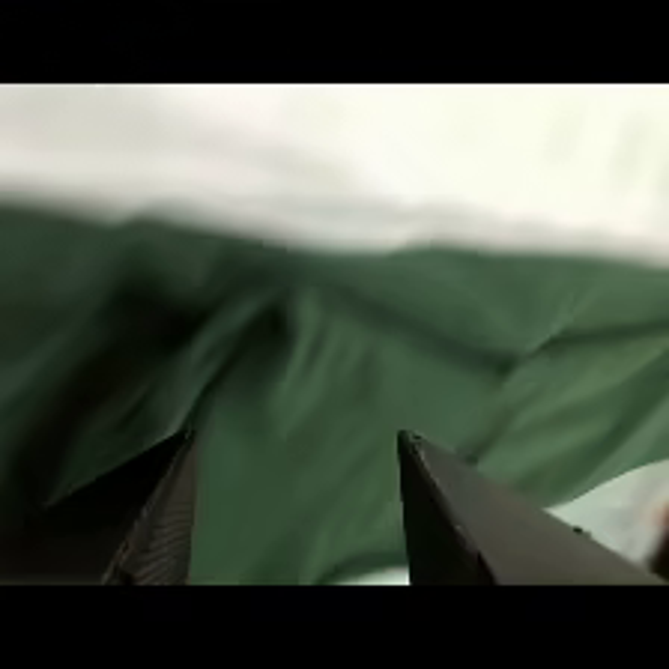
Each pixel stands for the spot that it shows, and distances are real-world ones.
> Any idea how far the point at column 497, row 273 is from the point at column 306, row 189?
13.9 centimeters.
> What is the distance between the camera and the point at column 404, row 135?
27.2 centimeters.
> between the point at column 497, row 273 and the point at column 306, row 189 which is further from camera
The point at column 497, row 273.
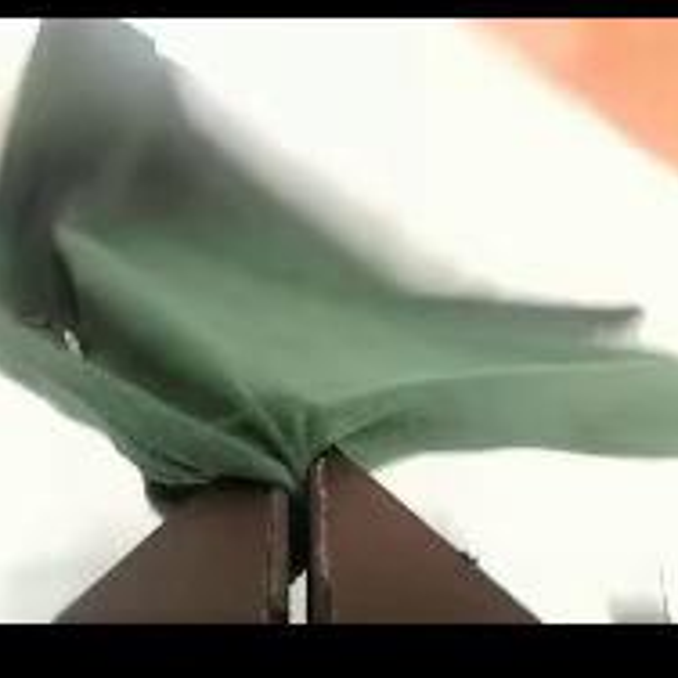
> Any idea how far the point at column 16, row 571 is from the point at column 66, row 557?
2.8 centimeters.
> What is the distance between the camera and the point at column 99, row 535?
47.6 centimeters.
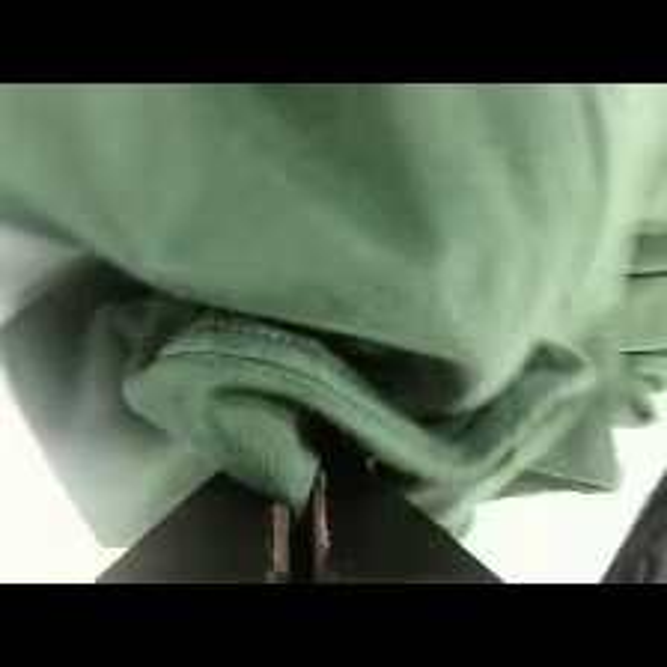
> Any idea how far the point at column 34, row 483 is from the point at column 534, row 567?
43.3 centimeters.
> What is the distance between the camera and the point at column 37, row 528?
19.1 centimeters.
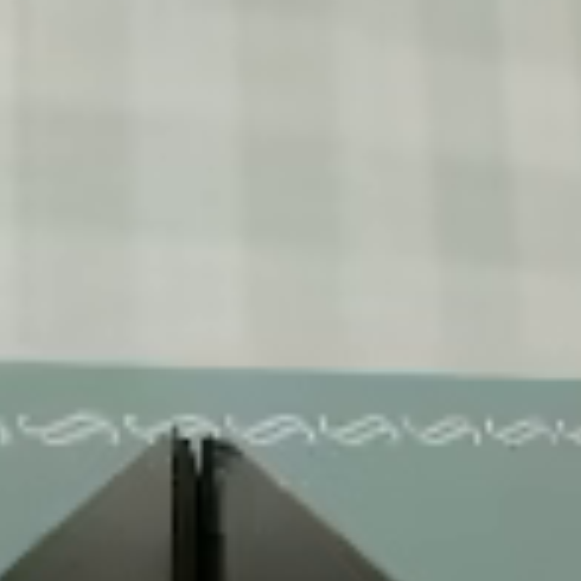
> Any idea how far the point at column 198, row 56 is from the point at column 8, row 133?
7.4 centimeters.
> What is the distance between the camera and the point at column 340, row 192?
47.9 centimeters.
